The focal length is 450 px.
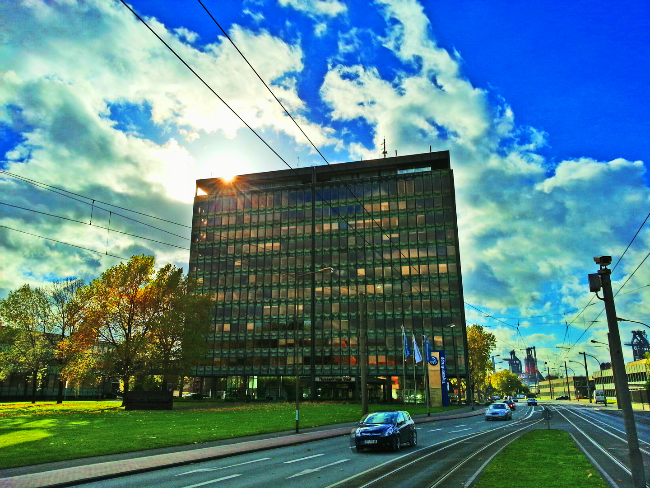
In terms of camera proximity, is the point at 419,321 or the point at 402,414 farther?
the point at 419,321

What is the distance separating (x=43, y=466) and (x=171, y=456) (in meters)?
4.22

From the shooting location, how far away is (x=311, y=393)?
2980 inches

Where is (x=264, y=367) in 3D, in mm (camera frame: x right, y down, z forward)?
(-10632, 21702, 79625)

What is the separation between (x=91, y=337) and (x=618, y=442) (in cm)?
4635

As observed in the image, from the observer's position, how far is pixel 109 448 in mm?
18484

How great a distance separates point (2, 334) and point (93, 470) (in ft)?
160

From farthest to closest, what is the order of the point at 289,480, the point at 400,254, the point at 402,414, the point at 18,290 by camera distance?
the point at 400,254 → the point at 18,290 → the point at 402,414 → the point at 289,480

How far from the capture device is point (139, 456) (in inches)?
678

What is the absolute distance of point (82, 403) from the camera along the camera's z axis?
194 ft

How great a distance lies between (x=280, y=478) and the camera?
12938mm

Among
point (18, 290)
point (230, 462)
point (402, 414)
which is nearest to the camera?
point (230, 462)

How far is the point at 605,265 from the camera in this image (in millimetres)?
10797

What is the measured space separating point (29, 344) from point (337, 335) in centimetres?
4454

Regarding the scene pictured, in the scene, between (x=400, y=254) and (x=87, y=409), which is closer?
(x=87, y=409)

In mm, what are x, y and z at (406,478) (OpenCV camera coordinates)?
(2272, 6503, 12516)

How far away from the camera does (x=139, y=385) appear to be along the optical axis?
49.9 meters

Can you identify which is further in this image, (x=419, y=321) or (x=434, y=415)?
(x=419, y=321)

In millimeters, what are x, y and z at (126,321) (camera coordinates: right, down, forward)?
(-21285, 8239, 48312)

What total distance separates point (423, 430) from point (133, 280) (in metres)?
34.4

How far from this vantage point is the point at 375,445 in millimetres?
18359

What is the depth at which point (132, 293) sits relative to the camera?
161 feet

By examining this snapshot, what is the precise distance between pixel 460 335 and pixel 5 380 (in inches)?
2895
